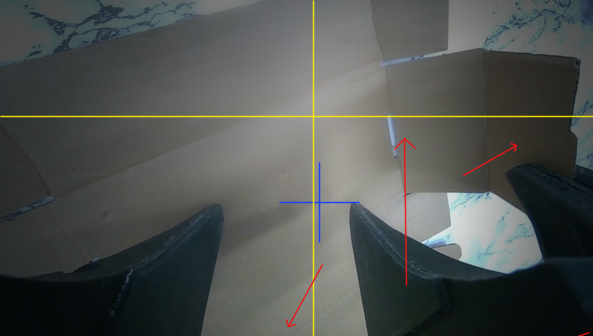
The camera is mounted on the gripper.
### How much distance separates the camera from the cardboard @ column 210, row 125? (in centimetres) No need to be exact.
14 centimetres

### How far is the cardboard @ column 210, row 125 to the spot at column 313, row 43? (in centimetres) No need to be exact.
7 centimetres

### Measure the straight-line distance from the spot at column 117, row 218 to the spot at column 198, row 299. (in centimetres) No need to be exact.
5 centimetres

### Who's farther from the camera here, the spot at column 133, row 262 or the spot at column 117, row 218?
the spot at column 117, row 218

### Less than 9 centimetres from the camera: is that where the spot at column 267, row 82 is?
no

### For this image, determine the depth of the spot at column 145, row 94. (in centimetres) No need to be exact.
13 centimetres

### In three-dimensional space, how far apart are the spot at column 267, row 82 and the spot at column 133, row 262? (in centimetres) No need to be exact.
10 centimetres

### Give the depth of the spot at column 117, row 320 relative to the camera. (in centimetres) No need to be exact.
6 centimetres

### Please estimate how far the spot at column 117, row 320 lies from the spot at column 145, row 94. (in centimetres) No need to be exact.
9 centimetres

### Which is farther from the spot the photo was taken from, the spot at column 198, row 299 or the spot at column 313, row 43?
the spot at column 313, row 43

